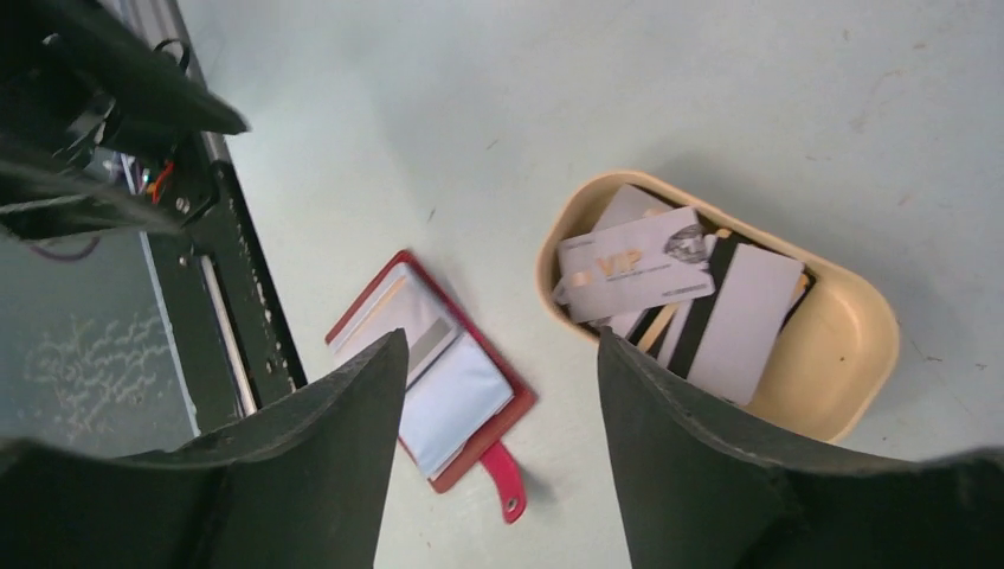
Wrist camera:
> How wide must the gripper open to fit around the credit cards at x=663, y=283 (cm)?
5.5 centimetres
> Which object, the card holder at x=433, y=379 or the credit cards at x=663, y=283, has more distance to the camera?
the card holder
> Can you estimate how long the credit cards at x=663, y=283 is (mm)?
94 millimetres
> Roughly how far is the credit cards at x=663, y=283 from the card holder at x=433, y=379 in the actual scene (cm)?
17.7 centimetres
